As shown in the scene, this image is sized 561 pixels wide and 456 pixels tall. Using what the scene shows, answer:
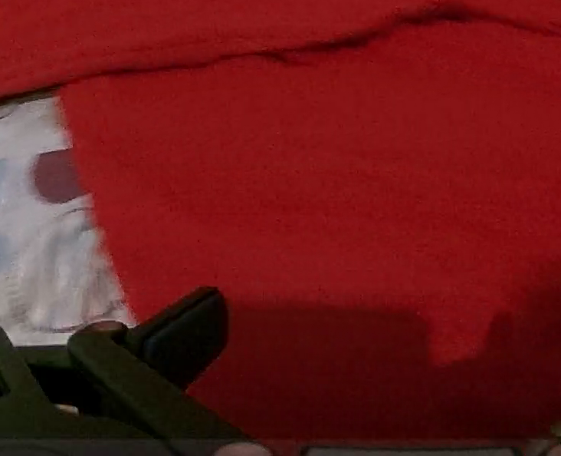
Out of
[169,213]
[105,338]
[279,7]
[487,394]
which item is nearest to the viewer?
[105,338]

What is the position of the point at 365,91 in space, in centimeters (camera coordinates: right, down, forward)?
(4.8, -7.9, 32.0)

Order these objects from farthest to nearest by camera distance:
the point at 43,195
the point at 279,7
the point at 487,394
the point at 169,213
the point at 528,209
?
the point at 279,7 → the point at 43,195 → the point at 169,213 → the point at 528,209 → the point at 487,394

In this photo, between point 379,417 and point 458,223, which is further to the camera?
point 458,223

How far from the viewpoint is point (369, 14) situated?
0.347m

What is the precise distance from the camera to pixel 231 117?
1.052 feet

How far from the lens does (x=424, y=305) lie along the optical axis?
240mm

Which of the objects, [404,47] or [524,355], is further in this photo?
[404,47]

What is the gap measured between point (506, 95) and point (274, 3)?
0.554 ft

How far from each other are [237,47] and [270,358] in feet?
0.675

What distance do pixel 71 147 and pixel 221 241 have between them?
123 mm

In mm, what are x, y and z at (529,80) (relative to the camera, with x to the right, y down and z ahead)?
(146, -86, 304)

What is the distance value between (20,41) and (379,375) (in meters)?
0.359

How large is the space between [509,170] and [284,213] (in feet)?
0.378

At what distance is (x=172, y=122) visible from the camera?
1.057 ft

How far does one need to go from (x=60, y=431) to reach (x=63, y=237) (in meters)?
0.243

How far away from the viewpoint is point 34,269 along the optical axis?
28.7 cm

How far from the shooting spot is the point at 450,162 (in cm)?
28.1

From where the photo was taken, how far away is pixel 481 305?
0.234 m

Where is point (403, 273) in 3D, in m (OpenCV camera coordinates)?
(0.054, 0.021, 0.250)

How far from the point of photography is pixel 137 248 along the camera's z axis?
0.273 m

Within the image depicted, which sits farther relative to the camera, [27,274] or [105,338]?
[27,274]

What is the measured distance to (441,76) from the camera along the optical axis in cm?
31.9
